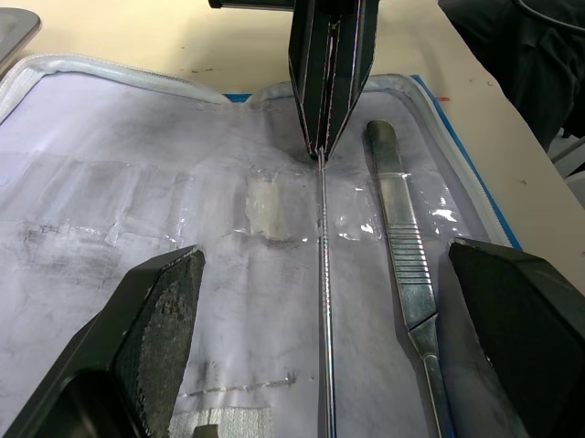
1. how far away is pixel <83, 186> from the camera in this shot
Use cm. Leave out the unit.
12.2
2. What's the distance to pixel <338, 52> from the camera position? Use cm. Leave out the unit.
12.6
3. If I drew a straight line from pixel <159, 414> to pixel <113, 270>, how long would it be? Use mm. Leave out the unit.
47
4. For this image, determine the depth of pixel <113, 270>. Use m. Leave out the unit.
0.101
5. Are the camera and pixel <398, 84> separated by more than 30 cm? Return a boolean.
False
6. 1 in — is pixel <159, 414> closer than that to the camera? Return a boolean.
False
